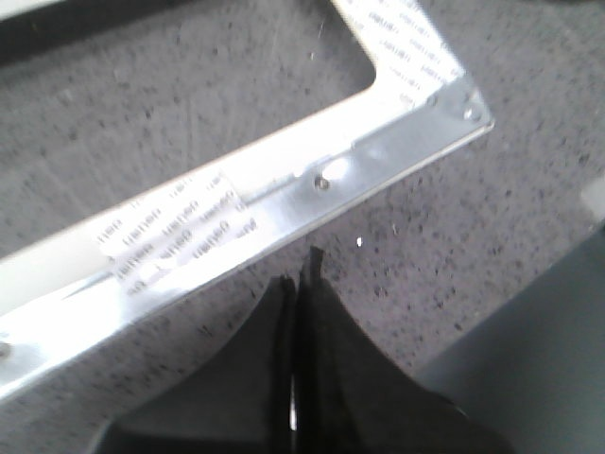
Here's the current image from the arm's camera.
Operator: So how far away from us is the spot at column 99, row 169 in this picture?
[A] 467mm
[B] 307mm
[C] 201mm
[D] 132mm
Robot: C
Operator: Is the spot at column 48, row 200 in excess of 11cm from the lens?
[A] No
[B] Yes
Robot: B
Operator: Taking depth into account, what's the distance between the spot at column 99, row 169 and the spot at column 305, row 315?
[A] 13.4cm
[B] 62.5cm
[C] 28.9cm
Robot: A
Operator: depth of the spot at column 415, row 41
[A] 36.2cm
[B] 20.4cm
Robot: B
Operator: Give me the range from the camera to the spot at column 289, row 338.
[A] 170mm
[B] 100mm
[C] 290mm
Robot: B
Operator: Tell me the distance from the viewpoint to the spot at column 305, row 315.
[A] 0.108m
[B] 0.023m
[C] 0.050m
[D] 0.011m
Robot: A
